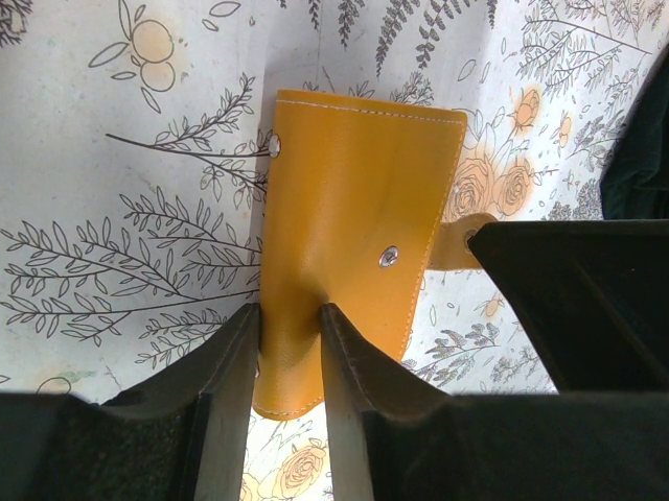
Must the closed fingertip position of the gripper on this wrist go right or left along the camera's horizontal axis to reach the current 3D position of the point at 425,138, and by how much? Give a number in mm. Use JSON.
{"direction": "right", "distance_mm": 45}

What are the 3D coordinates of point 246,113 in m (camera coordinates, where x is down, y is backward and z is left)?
(-0.039, -0.128, 0.026)

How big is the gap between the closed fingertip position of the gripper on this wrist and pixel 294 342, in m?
0.010

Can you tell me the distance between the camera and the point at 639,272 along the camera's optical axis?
0.386 feet

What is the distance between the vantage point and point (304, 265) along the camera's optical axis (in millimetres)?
136

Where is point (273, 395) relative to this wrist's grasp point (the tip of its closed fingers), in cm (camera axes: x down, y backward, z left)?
(2.9, -0.2, 0.5)

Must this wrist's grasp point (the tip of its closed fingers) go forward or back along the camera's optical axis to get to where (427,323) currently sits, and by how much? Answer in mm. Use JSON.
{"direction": "forward", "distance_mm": 74}

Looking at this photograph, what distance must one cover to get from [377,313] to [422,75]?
0.090 m

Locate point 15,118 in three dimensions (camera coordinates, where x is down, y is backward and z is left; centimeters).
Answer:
(-2.9, -9.1, 6.9)

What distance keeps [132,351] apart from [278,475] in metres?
0.092

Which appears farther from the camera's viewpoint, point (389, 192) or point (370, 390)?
point (389, 192)

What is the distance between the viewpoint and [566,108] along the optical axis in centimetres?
25.0

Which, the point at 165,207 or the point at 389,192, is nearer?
the point at 165,207

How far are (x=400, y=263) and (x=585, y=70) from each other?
6.79 inches

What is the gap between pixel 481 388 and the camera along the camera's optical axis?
0.934 ft

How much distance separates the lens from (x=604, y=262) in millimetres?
124

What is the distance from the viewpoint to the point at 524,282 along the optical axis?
0.461ft

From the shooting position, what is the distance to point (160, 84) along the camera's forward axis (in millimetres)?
110

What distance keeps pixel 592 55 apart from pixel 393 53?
6.06 inches

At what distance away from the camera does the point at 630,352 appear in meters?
0.117

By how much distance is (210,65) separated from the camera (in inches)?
4.60

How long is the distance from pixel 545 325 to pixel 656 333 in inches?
1.04

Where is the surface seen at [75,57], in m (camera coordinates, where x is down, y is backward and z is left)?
(-0.043, -0.096, 0.058)

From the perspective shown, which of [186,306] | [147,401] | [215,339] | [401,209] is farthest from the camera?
[401,209]

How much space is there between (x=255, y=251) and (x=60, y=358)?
6.3 cm

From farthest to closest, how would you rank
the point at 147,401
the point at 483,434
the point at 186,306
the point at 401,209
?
the point at 401,209 → the point at 186,306 → the point at 147,401 → the point at 483,434

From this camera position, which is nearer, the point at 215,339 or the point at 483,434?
the point at 483,434
